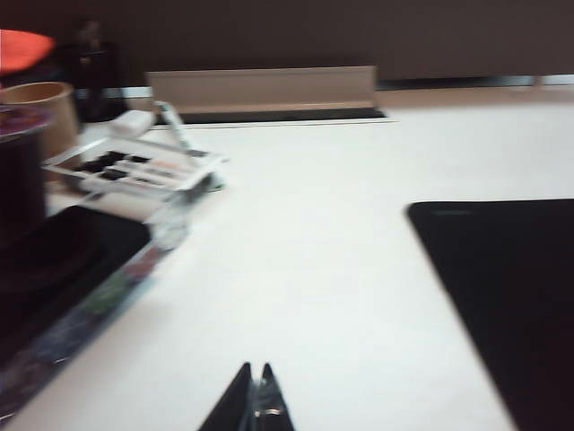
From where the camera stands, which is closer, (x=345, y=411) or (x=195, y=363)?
(x=345, y=411)

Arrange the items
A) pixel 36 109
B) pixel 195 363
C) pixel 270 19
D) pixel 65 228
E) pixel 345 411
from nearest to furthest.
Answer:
pixel 345 411
pixel 195 363
pixel 65 228
pixel 36 109
pixel 270 19

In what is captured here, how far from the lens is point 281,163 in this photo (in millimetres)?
493

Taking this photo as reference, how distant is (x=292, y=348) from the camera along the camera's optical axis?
26.5cm

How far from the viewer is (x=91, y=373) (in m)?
0.251

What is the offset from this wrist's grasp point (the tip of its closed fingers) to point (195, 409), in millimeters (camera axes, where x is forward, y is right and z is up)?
(136, -46, -71)

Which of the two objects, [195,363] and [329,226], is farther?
[329,226]

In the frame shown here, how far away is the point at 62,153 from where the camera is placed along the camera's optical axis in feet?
1.487

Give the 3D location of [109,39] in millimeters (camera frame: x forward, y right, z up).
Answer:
(642, -290, 277)

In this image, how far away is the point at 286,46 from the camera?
667 millimetres

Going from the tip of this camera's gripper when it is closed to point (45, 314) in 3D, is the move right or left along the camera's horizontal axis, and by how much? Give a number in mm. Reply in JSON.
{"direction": "left", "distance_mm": 128}

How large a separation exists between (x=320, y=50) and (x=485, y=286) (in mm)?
503

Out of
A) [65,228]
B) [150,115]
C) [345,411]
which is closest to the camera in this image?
[345,411]

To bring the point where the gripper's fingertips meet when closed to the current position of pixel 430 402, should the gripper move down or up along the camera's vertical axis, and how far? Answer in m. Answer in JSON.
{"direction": "down", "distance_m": 0.068}

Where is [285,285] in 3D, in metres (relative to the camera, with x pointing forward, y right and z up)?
(0.315, -0.007, -0.053)

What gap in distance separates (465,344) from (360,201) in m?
0.185

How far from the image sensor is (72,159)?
0.456m

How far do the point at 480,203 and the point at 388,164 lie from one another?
119 mm

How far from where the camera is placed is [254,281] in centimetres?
31.8

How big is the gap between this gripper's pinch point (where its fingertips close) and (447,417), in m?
0.177

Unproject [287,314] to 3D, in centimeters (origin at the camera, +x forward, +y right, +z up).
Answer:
(29.0, -0.5, -7.0)

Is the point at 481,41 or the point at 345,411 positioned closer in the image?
the point at 345,411

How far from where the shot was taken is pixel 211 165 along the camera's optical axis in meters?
0.424

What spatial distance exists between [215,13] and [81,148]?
308mm

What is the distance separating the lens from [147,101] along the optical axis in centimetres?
68.1

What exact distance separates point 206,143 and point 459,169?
0.322m

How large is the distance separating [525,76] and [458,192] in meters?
0.464
